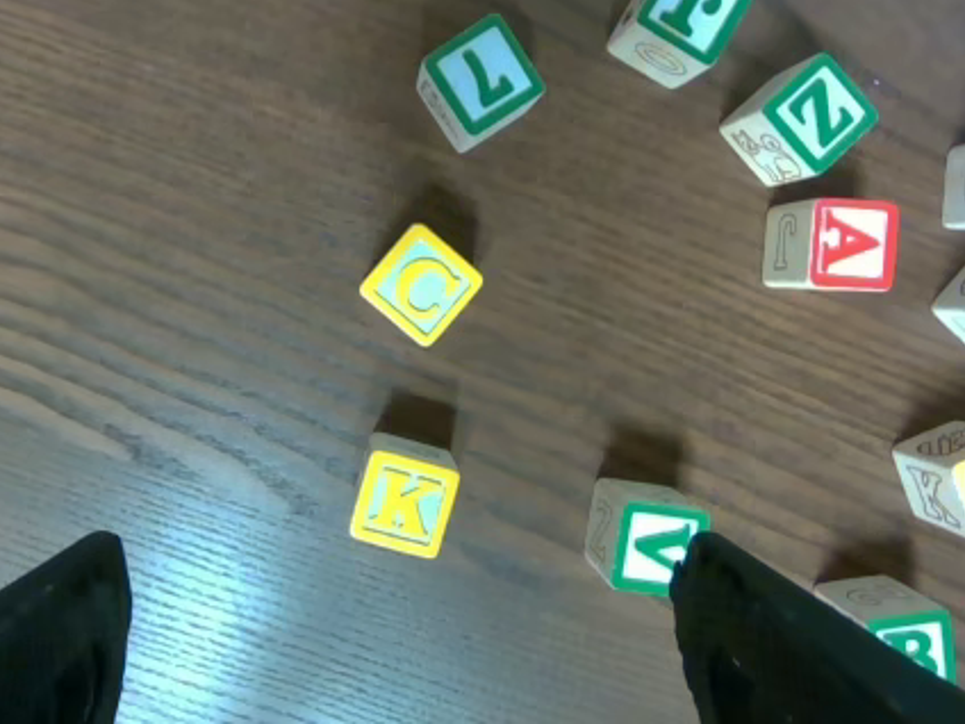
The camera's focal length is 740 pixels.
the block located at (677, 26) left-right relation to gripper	right
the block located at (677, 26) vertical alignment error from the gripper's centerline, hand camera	5.1 cm up
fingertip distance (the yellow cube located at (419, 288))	15.0 cm
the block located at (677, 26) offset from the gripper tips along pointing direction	18.6 cm
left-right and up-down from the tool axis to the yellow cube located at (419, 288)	0.7 cm right; 2.5 cm down
